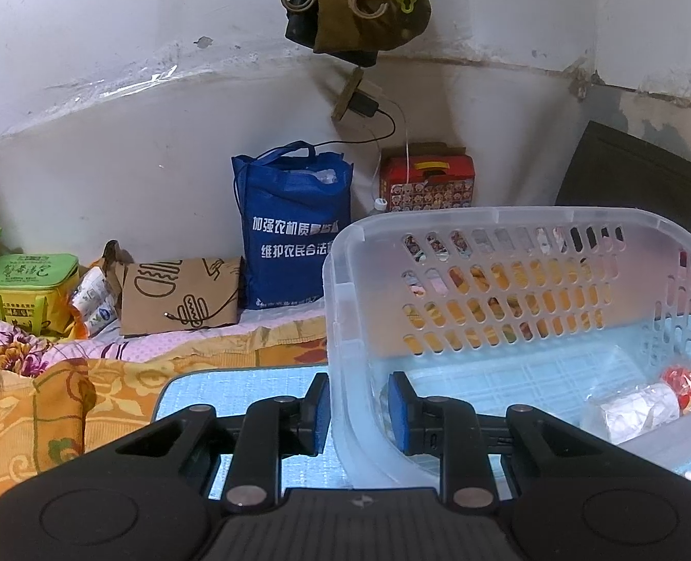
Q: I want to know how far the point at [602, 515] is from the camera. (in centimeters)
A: It's 4.6 centimeters away.
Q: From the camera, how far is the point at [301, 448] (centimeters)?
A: I'd estimate 9.8 centimeters.
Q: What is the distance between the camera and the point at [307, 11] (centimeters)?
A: It's 55.7 centimeters away.
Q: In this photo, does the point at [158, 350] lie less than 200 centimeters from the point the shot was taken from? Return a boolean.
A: true
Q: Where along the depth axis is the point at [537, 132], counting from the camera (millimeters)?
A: Depth: 1038 millimeters.
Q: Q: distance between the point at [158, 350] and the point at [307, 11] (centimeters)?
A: Best guess: 71.0 centimeters.
